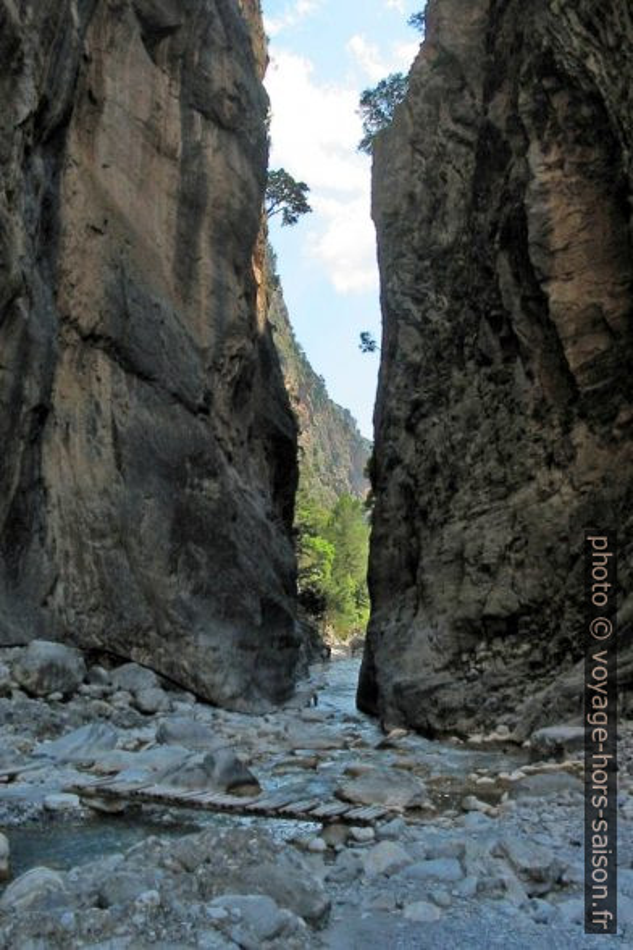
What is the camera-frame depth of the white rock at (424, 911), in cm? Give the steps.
Edge pixels: (403, 911), (441, 912)
Real span across the view ~ 19.2 cm
Span in the image = sqrt((441 - 403)**2 + (912 - 911)**2) = 38 px
Focal length ~ 860 px
Distance = focal length * real span / span in the image = 860 * 19.2 / 38 = 434.5 cm
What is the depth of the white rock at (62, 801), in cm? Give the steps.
Edge pixels: (43, 803), (79, 801)
Real span across the view ~ 28.4 cm
Span in the image = sqrt((79 - 43)**2 + (803 - 801)**2) = 36 px
Distance = focal length * real span / span in the image = 860 * 28.4 / 36 = 678.4 cm
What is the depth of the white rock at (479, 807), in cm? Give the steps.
Edge pixels: (461, 803), (498, 809)
Real span across the view ~ 30.5 cm
Span in the image = sqrt((498 - 461)**2 + (809 - 803)**2) = 37 px
Distance = focal length * real span / span in the image = 860 * 30.5 / 37 = 708.9 cm
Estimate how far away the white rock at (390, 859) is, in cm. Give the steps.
Edge pixels: (364, 872), (403, 846)
Real span across the view ~ 28.1 cm
Span in the image = sqrt((403 - 364)**2 + (872 - 846)**2) = 47 px
Distance = focal length * real span / span in the image = 860 * 28.1 / 47 = 514.2 cm
